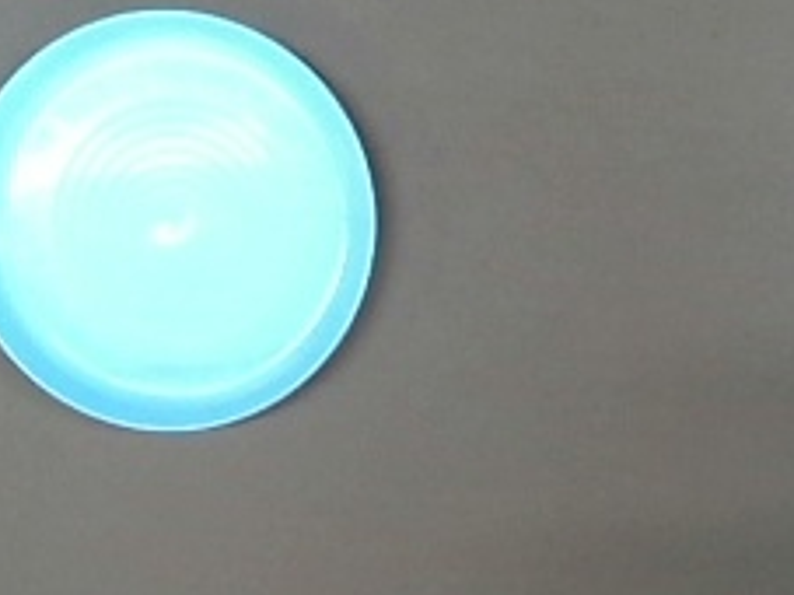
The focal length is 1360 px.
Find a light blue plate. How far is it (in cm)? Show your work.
Position in the image: (166, 190)
Edges: (167, 12), (167, 428)
Size in the image = 428 - 12 = 416 px
Real size ≈ 18.4 cm
Distance = focal length × real size / size in the image = 1360 × 18.4 / 416 = 60.2 cm
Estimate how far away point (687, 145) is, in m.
0.614
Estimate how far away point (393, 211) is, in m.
0.618
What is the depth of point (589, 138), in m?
0.614
